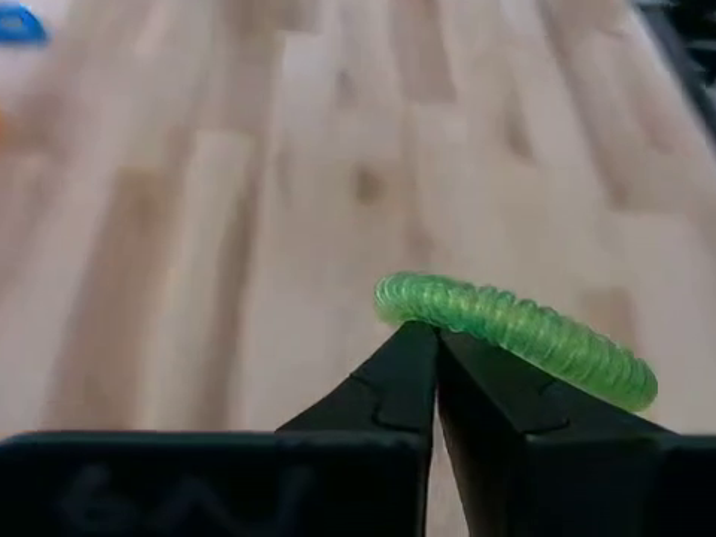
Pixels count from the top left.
<question>How far does the camera sit from pixel [413, 412]? Answer in millimeters.</question>
<answer>63</answer>
<question>What is the depth value of pixel [73, 327]? Answer in millimeters.</question>
<answer>253</answer>
<question>Check if pixel [173, 202] is closer to camera than pixel [30, 340]. (Y/N)</question>
<answer>N.</answer>
<question>From the camera, how far is pixel [9, 313]? Answer in millimeters.</question>
<answer>255</answer>
<question>What distance separates pixel [70, 299] from the camera? Answer in millimeters.</question>
<answer>262</answer>
<question>How far back from the lens is pixel [46, 218]? Answer in millimeters.</question>
<answer>287</answer>
